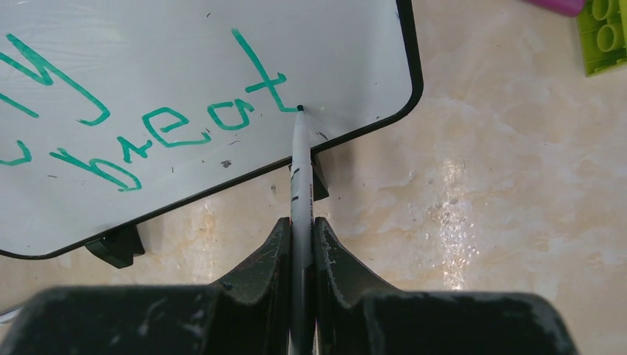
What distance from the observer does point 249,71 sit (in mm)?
143

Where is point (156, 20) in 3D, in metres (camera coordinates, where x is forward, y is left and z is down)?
(0.119, 0.059, -0.060)

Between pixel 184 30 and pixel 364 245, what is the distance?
0.513 ft

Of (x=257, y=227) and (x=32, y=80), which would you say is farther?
(x=257, y=227)

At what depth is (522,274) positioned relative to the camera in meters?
0.191

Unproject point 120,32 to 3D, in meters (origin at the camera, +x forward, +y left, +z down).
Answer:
(0.121, 0.074, -0.056)

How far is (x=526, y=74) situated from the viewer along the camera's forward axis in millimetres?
181

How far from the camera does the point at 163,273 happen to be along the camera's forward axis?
242mm

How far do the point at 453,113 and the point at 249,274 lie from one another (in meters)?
0.163

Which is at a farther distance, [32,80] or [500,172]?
[500,172]

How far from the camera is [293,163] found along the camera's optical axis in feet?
0.455

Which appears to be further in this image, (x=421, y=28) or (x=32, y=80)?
(x=421, y=28)

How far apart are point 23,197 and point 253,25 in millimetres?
170

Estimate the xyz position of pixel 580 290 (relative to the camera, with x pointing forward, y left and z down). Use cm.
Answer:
(18.5, -15.6, 6.5)

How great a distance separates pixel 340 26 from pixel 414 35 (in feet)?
0.117

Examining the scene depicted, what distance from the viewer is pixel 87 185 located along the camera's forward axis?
0.604 feet

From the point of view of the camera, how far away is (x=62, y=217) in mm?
203

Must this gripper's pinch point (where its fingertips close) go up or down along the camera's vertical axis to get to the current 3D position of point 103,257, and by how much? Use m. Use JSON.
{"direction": "down", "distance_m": 0.032}

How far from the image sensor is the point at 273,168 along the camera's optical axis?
20.0 cm

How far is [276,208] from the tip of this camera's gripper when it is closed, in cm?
7.3

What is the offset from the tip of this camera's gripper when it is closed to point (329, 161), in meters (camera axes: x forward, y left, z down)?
(0.059, -0.014, -0.032)

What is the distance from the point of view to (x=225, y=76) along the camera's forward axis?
143 millimetres

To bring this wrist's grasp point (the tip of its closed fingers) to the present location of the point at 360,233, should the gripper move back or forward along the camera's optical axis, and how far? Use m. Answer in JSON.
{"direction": "forward", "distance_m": 0.060}

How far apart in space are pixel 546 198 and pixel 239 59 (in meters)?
0.185

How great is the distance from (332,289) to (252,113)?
0.116m
